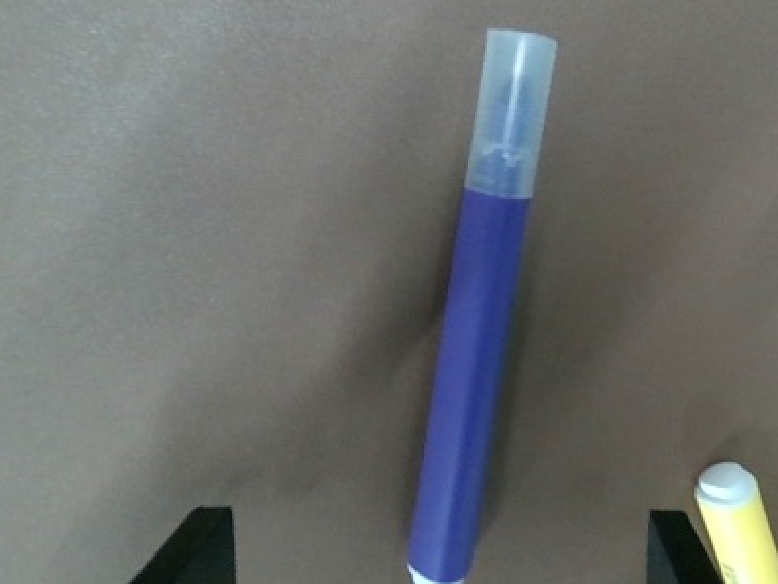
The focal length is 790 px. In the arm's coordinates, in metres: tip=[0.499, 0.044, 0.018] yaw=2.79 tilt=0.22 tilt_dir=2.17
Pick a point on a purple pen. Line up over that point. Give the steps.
Purple pen: at (475, 348)
Where the gripper would land: (431, 486)
Error right in the image ≈ 0.011 m
Error up in the image ≈ 0.033 m
Image right, in the arm's axes = (cos(yaw), sin(yaw)) = (cos(2.79), sin(2.79)) = (-0.939, 0.344)
Image up, in the arm's axes = (-sin(yaw), cos(yaw)) = (-0.344, -0.939)
Move = error right · image right + error up · image up = 0.011 · (-0.939, 0.344) + 0.033 · (-0.344, -0.939) = (-0.022, -0.027) m
Target = tip + move = (0.499, 0.044) + (-0.022, -0.027) = (0.477, 0.017) m
Distance to move = √((-0.022)² + (-0.027)²) = 0.035 m
Lined up before the move (within 0.02 m)? 0.035 ≥ 0.02, so no
